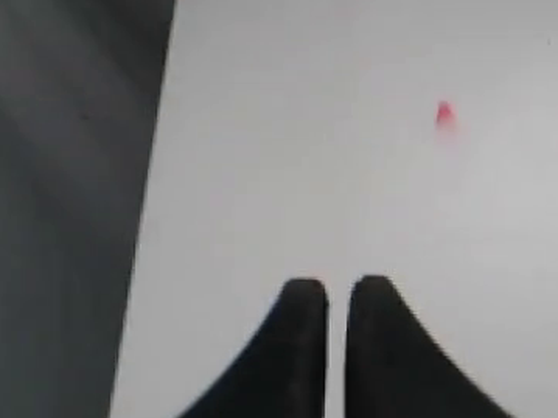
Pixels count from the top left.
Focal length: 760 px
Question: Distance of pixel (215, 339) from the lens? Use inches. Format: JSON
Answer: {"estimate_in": 21.6}

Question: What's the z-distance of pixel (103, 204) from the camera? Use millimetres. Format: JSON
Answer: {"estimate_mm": 935}

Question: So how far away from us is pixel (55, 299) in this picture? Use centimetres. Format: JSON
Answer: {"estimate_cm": 85.6}

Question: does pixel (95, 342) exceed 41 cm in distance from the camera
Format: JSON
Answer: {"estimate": true}

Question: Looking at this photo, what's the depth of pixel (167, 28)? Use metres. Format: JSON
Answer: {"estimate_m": 1.090}

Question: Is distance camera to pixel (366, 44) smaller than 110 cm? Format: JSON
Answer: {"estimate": true}

